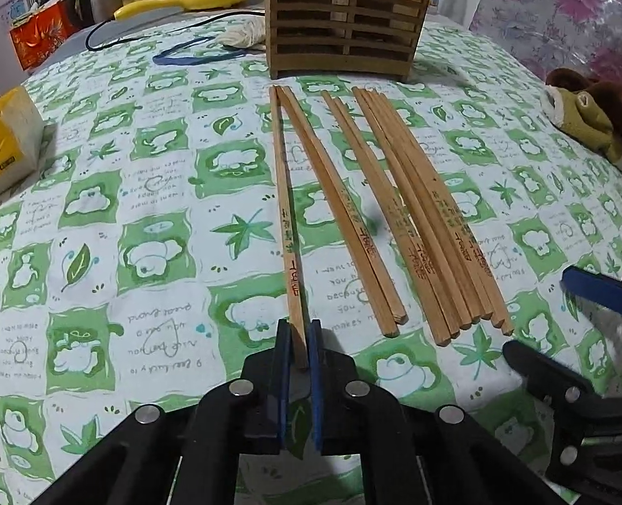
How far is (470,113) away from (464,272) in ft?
0.626

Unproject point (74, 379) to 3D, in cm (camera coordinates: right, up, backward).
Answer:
(-10.7, -5.8, -9.8)

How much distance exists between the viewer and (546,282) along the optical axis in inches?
5.88

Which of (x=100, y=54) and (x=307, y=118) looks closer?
(x=307, y=118)

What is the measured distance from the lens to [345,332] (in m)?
0.127

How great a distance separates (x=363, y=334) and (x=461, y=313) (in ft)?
0.166

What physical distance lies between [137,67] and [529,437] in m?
0.448

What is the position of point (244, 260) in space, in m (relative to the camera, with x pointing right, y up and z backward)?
(-0.032, -0.004, -0.141)

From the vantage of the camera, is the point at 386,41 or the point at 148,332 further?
the point at 386,41

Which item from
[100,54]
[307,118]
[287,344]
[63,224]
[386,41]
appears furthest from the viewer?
[100,54]

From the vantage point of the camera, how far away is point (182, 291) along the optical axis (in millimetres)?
129

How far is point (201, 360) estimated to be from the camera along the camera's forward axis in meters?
0.114

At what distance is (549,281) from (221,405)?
0.197 meters

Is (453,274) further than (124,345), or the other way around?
(453,274)

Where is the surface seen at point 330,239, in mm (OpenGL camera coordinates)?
(10, 6, -152)

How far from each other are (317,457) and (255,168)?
0.505ft

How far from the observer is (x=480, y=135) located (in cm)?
22.4

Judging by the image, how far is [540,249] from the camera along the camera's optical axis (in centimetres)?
16.3

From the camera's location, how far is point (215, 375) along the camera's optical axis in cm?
11.1

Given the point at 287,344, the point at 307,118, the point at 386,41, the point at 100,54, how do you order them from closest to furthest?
the point at 287,344 → the point at 307,118 → the point at 386,41 → the point at 100,54

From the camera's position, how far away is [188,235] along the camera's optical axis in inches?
5.72

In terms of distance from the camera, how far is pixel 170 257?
138 millimetres

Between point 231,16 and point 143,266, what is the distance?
440mm
